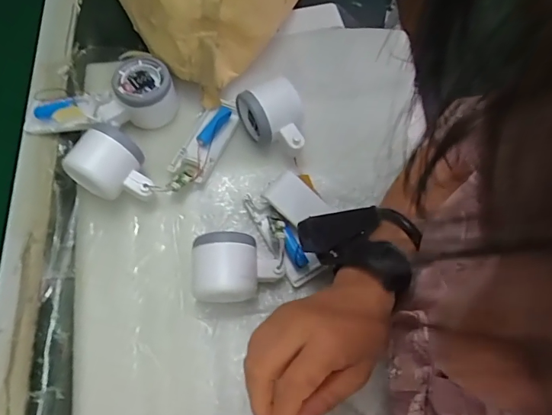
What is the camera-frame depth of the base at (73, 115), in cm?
45.9
